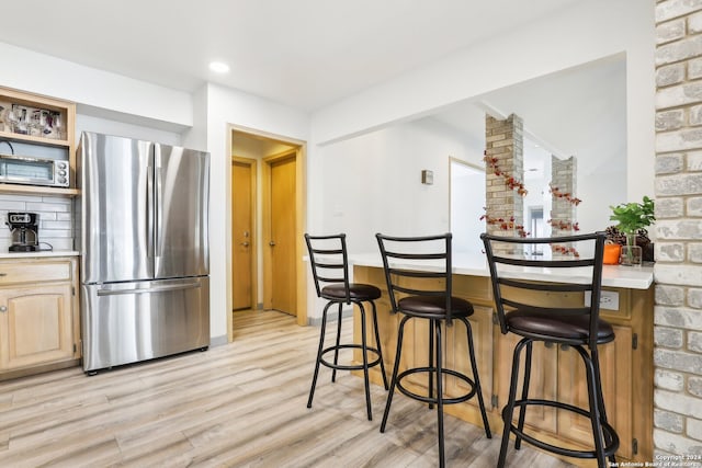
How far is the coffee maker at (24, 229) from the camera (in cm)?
296.1
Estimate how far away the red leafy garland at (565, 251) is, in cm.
415.2
